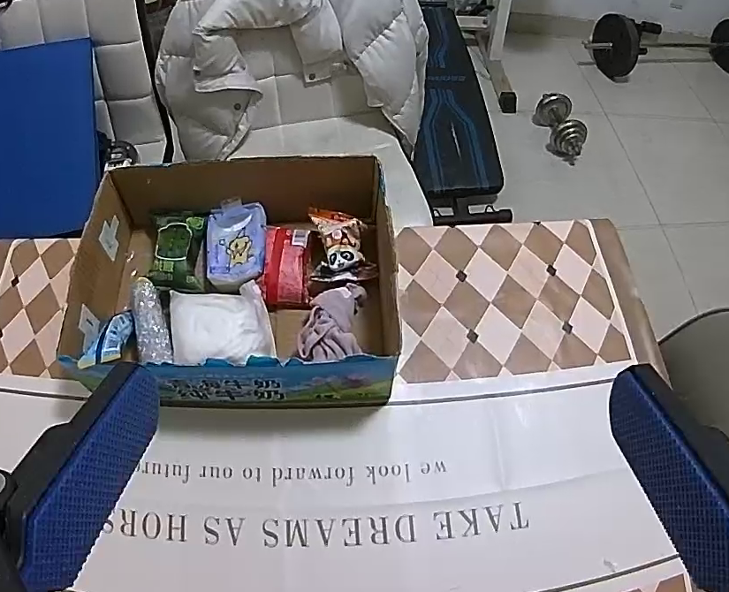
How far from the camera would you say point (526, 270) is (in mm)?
662

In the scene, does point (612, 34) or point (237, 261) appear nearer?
point (237, 261)

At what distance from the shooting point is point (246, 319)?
0.557 m

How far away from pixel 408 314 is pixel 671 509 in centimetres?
54.4

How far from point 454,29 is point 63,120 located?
152.1 cm

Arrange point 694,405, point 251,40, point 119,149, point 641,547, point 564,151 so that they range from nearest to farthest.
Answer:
point 641,547 < point 694,405 < point 251,40 < point 119,149 < point 564,151

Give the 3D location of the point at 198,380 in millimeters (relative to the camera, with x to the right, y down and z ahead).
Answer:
(-157, 83, 498)

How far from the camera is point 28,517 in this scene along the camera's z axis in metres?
0.069

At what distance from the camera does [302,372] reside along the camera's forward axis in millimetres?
487

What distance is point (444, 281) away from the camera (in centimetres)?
65.3

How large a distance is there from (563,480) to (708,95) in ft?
7.714

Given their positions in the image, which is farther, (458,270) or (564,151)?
(564,151)

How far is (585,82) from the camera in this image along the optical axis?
2.033m

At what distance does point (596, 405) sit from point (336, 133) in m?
0.876

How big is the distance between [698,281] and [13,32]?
201.8 centimetres

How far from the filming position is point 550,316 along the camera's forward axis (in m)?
0.628

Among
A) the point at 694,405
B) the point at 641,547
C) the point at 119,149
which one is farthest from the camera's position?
the point at 119,149

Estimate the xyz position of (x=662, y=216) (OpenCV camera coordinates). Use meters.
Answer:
(1.011, -0.240, 1.644)

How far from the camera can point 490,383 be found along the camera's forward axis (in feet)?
1.919

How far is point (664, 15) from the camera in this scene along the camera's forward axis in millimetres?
2122

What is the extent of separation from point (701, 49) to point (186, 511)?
9.918ft

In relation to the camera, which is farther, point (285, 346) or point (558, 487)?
point (285, 346)

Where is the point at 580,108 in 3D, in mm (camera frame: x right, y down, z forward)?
(858, -721, 1937)
